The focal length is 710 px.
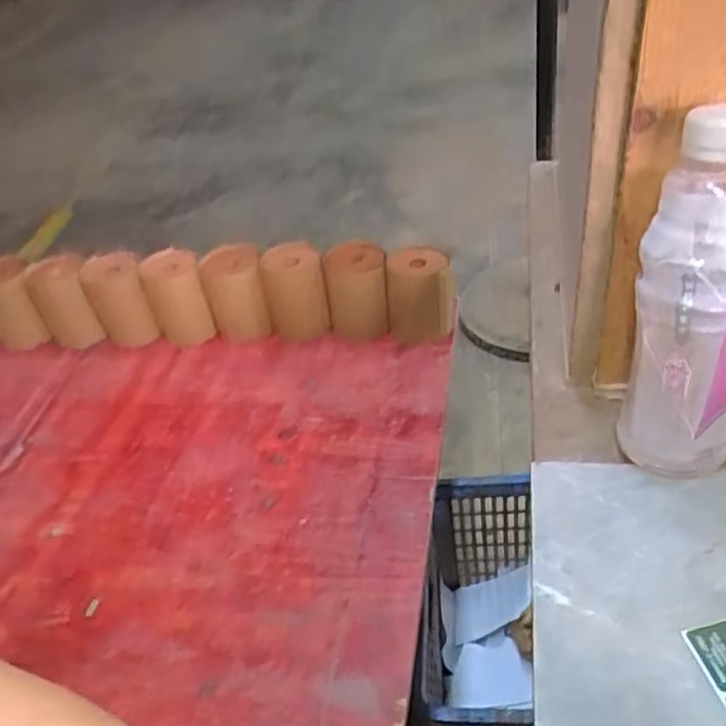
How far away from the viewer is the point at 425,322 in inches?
38.17

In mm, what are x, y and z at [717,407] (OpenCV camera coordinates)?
(196, 24, 385)

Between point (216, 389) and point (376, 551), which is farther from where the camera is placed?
point (216, 389)

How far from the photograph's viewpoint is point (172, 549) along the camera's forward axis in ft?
2.420

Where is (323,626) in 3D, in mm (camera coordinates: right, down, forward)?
(-37, 245, 644)

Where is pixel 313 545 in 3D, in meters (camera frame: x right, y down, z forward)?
(-0.051, 0.190, 0.727)

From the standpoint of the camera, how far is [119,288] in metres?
1.027

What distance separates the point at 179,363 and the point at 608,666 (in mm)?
774

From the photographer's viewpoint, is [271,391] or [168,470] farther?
[271,391]

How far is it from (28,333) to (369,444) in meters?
0.555

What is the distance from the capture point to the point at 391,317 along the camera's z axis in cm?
98.2

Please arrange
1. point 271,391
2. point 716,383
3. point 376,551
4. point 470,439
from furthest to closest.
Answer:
point 470,439 → point 271,391 → point 376,551 → point 716,383

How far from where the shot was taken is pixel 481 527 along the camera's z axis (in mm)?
1041

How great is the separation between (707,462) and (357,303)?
24.67 inches

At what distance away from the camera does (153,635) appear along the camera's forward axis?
0.659 meters

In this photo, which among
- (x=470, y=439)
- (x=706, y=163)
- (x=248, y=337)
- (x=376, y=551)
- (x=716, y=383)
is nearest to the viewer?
(x=706, y=163)

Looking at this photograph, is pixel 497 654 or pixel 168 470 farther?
pixel 497 654

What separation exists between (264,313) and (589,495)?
2.275ft

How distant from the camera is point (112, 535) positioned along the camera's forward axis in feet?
2.519

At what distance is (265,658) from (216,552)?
143 millimetres

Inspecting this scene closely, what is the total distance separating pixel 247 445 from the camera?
0.852 metres

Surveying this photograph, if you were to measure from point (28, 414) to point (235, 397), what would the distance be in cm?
27.7

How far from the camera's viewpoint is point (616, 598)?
354 millimetres
